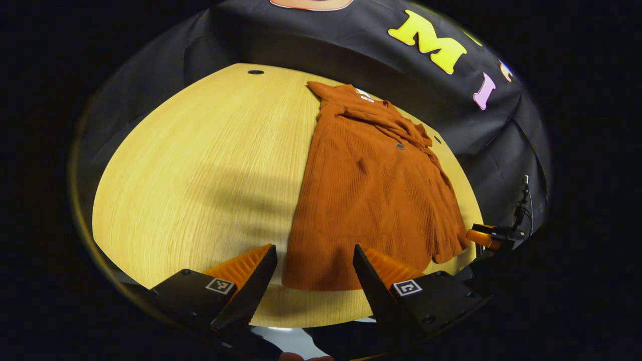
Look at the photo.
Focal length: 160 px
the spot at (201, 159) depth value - 165 millimeters.
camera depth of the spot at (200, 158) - 165 millimeters.
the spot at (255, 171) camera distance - 185 millimeters.
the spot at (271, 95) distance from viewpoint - 295 millimeters.
